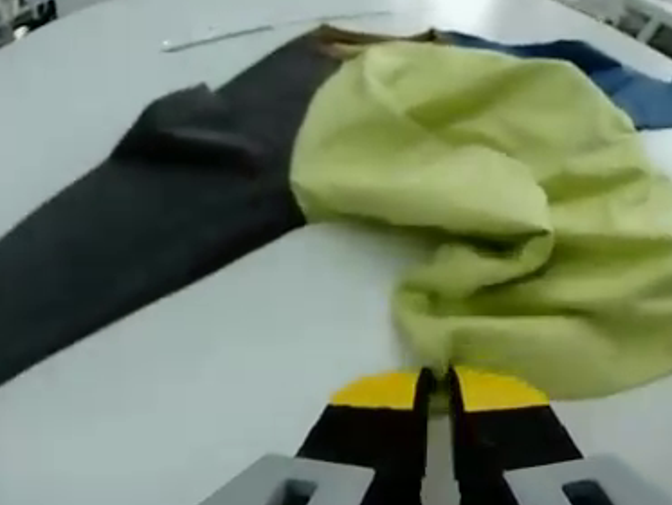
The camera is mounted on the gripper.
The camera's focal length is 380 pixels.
1. Would the white table located at 168,395 be more than 0.2 m from the camera in this shot? Yes or no?
No.
2. Would the dark grey garment located at 114,233 be more than 0.073 m from the camera in this shot? Yes or no?
Yes.
3. Would the yellow-green garment located at 528,206 be more than 0.28 m from the camera in this shot? Yes or no?
No.
4. Would the point at 334,91 be more than 0.42 m from the camera in this shot? Yes or no?
No.
5. Would the point at 654,163 be more than 0.32 m from the camera in this shot? Yes or no?
No.
6. Would the point at 384,26 be more than 0.89 m from the camera in this shot? Yes or no?
No.
7. distance camera the point at 537,101
[metres]
0.185
8. Looking at this photo, what's the depth of the point at 190,455 (metres)?
0.115
